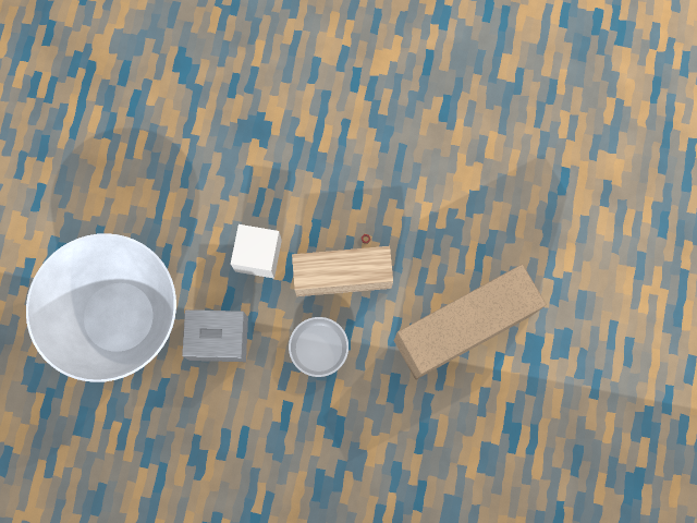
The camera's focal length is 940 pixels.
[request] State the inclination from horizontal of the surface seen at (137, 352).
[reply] 59 deg
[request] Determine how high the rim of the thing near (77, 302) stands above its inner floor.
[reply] 7 centimetres
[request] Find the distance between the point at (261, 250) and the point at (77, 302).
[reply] 21 centimetres
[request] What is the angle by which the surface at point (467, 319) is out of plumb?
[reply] 90 deg
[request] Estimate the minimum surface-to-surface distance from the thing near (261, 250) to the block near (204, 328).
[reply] 5 centimetres
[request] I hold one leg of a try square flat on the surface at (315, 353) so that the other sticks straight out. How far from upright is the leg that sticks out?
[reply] 0 deg
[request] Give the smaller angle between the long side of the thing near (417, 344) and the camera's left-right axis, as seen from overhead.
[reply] 29 deg
